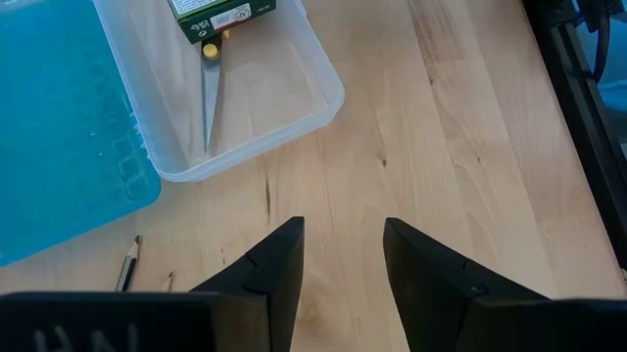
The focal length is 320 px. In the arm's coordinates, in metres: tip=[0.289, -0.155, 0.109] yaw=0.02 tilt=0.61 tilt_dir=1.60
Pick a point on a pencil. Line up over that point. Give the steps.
Pencil: at (124, 272)
Spot straight below the gripper: (332, 249)
Gap right in the image ≈ -0.143 m
Gap up in the image ≈ -0.016 m
Image right, in the arm's axes = (cos(yaw), sin(yaw)) = (cos(0.02), sin(0.02)) = (1.000, 0.020)
Image up, in the arm's axes = (-sin(yaw), cos(yaw)) = (-0.020, 1.000)
Move = gap right * image right + gap up * image up = -0.143 * (1.000, 0.020) + (-0.016) * (-0.020, 1.000) = (-0.143, -0.019) m
Goal = tip + move = (0.289, -0.155) + (-0.143, -0.019) = (0.146, -0.174) m
Length of the move = sqrt((-0.143)^2 + (-0.019)^2) = 0.144 m
Lined up to begin with (within 0.02 m)? 0.144 >= 0.02, so no
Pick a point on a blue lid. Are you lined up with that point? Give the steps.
Blue lid: at (79, 179)
Spot straight below the gripper: (332, 249)
Gap right in the image ≈ -0.181 m
Gap up in the image ≈ 0.048 m
Image right, in the arm's axes = (cos(yaw), sin(yaw)) = (cos(0.02), sin(0.02)) = (1.000, 0.020)
Image up, in the arm's axes = (-sin(yaw), cos(yaw)) = (-0.020, 1.000)
Move = gap right * image right + gap up * image up = -0.181 * (1.000, 0.020) + 0.048 * (-0.020, 1.000) = (-0.182, 0.044) m
Goal = tip + move = (0.289, -0.155) + (-0.182, 0.044) = (0.107, -0.111) m
Length of the move = sqrt((-0.182)^2 + 0.044^2) = 0.187 m
Lined up (within 0.02 m)? 0.187 >= 0.02, so no
